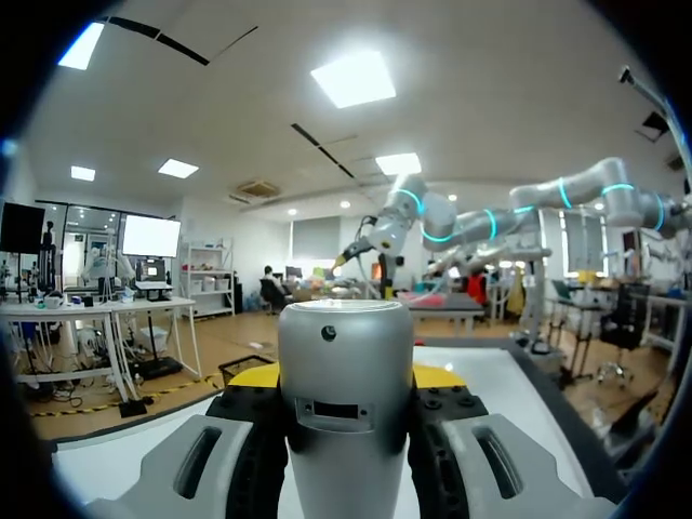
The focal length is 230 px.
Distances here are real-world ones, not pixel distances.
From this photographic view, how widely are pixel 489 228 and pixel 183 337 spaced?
144.96 inches

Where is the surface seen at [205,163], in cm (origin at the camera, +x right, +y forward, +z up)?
(-223.7, 274.3, 160.2)

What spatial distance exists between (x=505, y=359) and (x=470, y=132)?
2690 millimetres

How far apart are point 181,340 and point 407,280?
4234 mm

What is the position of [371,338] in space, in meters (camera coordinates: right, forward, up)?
(0.007, 0.072, -0.023)

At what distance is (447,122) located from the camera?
2.034m

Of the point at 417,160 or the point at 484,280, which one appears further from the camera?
the point at 484,280

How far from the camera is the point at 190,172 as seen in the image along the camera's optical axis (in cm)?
284.5

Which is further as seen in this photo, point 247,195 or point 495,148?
point 247,195

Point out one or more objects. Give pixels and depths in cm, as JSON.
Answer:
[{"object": "probe", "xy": [346, 369], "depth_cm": 7.0}]

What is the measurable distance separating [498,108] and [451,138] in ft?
2.762

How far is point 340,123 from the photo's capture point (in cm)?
221.9

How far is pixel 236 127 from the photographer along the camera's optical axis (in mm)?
2047

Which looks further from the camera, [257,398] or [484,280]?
[484,280]

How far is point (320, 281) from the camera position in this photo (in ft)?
8.040

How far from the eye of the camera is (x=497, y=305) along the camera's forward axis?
4012mm

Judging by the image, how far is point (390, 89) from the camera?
5.074 feet

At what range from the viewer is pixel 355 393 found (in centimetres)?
7.0
